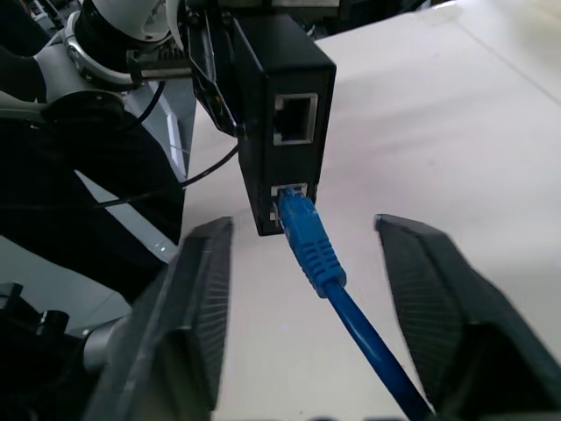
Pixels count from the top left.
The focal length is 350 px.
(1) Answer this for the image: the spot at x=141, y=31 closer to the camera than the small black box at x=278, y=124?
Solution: no
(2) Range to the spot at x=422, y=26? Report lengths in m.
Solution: 0.48
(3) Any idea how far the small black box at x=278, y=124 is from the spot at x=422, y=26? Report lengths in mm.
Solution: 485
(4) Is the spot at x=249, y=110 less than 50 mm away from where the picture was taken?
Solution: no
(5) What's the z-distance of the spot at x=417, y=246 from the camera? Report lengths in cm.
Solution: 8
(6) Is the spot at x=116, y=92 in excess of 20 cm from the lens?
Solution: yes
